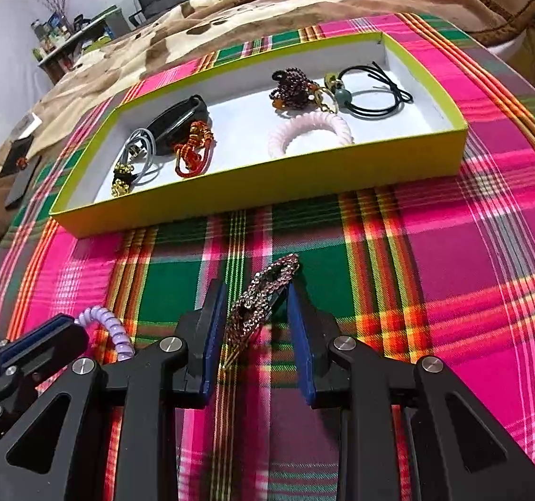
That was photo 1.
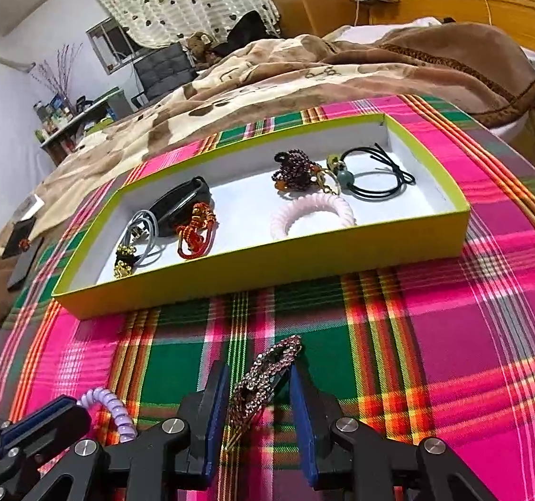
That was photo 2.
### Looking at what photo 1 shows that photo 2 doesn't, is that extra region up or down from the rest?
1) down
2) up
1

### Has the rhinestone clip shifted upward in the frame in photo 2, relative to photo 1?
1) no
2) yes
1

